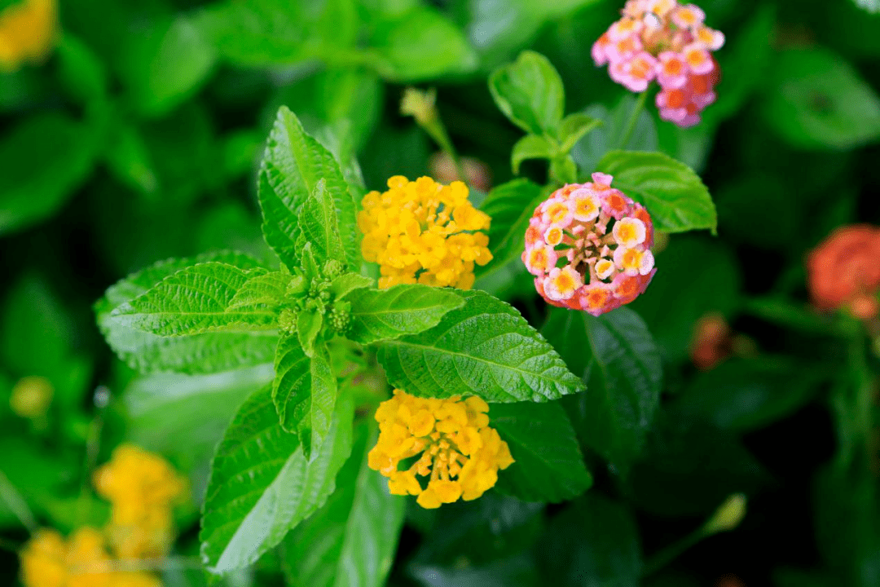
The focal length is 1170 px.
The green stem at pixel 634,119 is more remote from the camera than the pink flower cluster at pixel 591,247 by 0.045 meters.
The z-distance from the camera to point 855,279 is 0.397 meters.
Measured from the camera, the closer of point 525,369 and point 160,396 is point 525,369.
